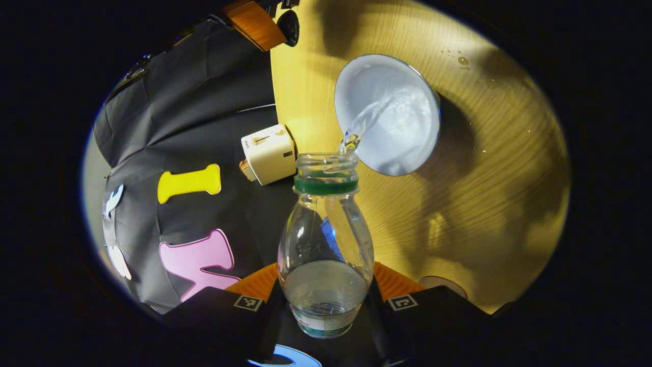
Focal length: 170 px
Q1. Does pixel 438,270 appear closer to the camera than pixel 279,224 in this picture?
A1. yep

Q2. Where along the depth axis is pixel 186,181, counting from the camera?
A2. 482 mm

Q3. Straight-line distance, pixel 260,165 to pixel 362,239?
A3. 464 mm

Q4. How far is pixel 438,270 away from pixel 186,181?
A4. 799 mm

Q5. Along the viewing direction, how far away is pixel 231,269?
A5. 347 mm

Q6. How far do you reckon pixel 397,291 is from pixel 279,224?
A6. 463 mm

